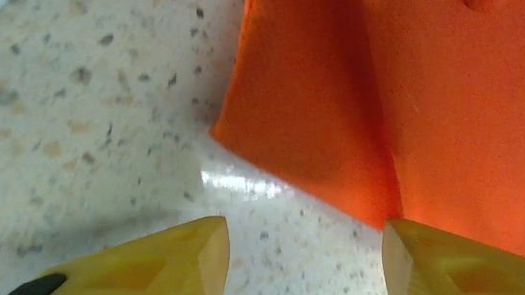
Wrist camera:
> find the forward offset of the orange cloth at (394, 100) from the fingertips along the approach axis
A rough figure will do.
3 cm ahead.
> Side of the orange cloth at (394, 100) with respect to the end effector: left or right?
Going by the photo, right.
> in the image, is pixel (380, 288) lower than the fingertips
Yes.
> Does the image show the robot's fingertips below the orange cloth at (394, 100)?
Yes.
